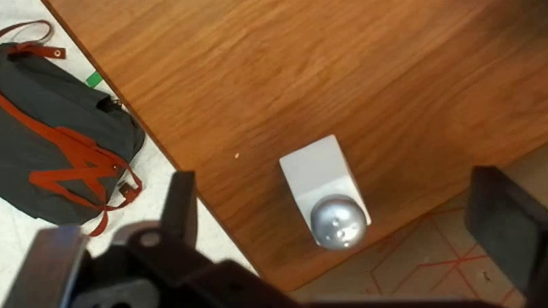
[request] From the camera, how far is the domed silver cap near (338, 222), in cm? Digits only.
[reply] 24.3
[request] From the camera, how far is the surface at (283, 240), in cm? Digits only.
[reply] 31.7
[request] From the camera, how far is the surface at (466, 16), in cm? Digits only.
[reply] 27.7
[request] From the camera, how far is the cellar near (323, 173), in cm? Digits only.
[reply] 27.1
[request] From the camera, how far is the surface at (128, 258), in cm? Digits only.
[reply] 11.0
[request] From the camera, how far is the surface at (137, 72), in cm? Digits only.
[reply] 28.0
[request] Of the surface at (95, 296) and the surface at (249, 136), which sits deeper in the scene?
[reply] surface at (249, 136)
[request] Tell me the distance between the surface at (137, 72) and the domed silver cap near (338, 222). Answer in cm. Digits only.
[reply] 14.0
